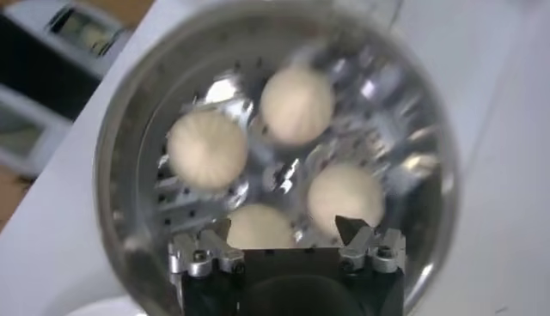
<question>Find the depth of point (x=27, y=34). [m] Just the number.</question>
<answer>0.71</answer>
<question>What's the depth of point (x=81, y=234) in this frame, in m? Just the number.</question>
<answer>0.39</answer>
<question>Looking at this photo, what's the depth of point (x=57, y=249), in m? Just the number.</question>
<answer>0.38</answer>
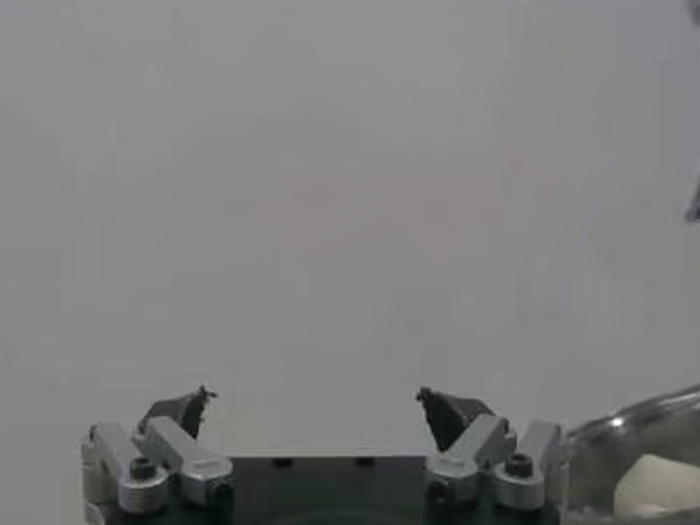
<question>Find the depth of point (x=593, y=287). [m] Just the number.</question>
<answer>0.71</answer>
<question>What's the depth of point (x=82, y=196) in this frame, in m? Just the number.</question>
<answer>0.57</answer>
<question>Looking at this photo, what's the depth of point (x=353, y=301), in m? Just the number.</question>
<answer>0.63</answer>
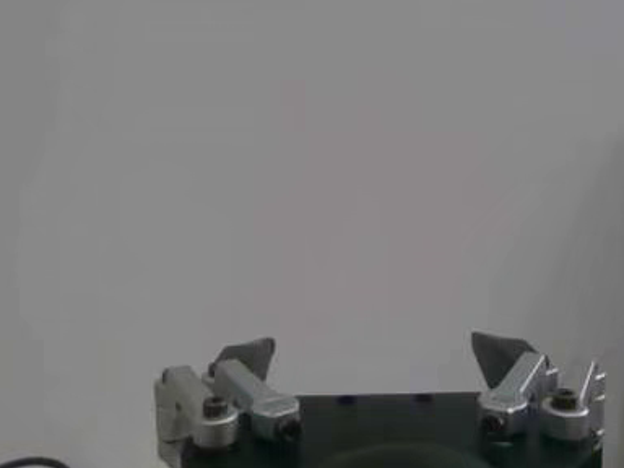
<question>Find the depth of point (x=161, y=85). [m] Just the number.</question>
<answer>0.56</answer>
<question>What's the depth of point (x=541, y=329) in this frame, in m? Just the number.</question>
<answer>0.58</answer>
<question>Looking at this photo, what's the depth of point (x=442, y=106), in m? Just the number.</question>
<answer>0.59</answer>
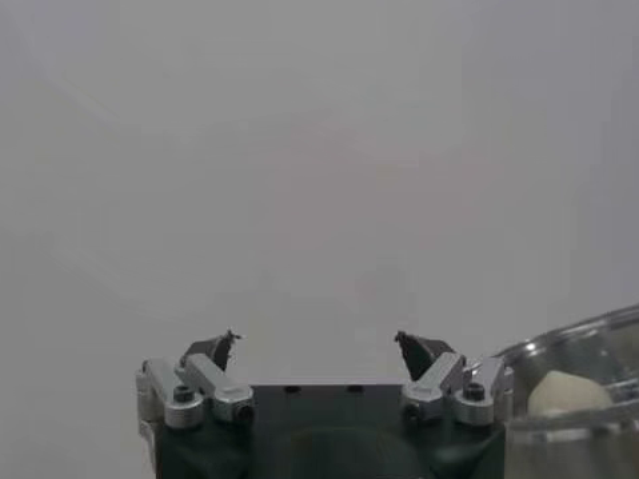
<question>Find the depth of point (x=54, y=231). [m] Just the number.</question>
<answer>0.52</answer>
<question>What's the depth of point (x=334, y=36) in this frame, in m? Just the number.</question>
<answer>0.56</answer>
<question>Looking at this photo, what's the depth of point (x=419, y=155), in m? Just the number.</question>
<answer>0.58</answer>
